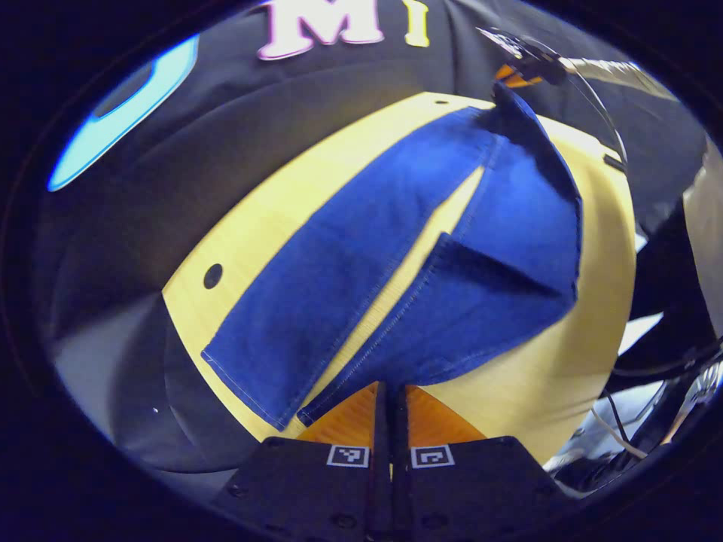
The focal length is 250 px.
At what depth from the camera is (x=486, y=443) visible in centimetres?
5.5

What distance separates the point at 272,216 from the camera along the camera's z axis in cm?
41.2

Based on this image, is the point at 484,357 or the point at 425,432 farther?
the point at 484,357

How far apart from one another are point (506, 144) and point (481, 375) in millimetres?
547

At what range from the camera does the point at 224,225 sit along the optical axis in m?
0.431

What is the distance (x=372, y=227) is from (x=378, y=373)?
0.224m

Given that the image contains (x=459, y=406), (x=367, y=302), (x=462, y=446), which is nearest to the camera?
(x=462, y=446)

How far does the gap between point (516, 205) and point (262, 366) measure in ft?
1.534

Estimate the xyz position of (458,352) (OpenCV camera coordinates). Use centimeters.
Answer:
(10.2, 10.1, 23.1)

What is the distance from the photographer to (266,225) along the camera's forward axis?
0.403m

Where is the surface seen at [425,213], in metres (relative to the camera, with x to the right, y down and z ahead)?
(0.096, -0.100, 0.347)

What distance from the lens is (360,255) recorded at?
31.9 cm

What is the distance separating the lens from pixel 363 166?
0.439 m

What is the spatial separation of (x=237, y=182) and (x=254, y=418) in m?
0.456

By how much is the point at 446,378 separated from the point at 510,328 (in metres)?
0.098

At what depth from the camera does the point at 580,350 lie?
0.617ft

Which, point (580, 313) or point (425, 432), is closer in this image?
point (425, 432)

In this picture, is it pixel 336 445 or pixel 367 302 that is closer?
pixel 336 445

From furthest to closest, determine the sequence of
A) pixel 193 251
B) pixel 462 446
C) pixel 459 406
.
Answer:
pixel 193 251, pixel 459 406, pixel 462 446

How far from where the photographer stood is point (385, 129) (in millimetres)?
517

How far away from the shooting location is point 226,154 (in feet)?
1.066

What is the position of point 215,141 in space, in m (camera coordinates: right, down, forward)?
(-0.249, -0.238, 0.283)

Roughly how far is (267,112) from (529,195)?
1.631 ft
